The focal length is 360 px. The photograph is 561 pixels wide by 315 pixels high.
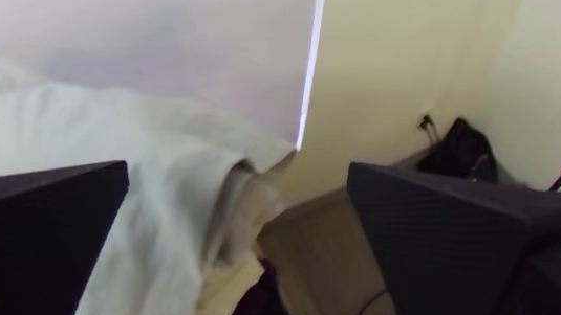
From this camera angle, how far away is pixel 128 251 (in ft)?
0.610

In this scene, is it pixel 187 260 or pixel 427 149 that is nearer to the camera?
pixel 187 260

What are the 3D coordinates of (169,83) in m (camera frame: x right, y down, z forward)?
(-0.208, -0.136, 0.644)

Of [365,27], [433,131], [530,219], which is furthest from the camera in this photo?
[433,131]

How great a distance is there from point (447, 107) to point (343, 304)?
35.32 inches

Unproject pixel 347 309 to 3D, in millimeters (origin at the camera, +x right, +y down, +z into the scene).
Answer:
(291, 654, 1421)

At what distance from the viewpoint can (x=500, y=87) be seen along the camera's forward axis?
1364mm

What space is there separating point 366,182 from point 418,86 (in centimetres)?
109.1

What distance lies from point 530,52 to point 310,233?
1.157 m

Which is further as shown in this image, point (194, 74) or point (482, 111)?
point (482, 111)

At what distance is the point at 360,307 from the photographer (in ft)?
4.709

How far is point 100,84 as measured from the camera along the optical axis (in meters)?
0.570

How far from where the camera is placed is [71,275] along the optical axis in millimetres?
67

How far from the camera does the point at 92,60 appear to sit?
1.737 ft

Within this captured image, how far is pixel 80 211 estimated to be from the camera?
2.80 inches

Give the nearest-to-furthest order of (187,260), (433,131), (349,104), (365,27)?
(187,260) < (365,27) < (349,104) < (433,131)

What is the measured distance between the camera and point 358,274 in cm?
146.4

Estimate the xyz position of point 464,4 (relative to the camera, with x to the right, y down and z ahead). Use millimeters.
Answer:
(548, -409, 881)

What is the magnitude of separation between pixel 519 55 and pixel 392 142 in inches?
26.14

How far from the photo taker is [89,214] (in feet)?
0.248

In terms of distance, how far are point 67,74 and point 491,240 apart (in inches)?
24.89

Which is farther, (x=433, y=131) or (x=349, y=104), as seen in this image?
(x=433, y=131)

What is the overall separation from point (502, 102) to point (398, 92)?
73.1cm
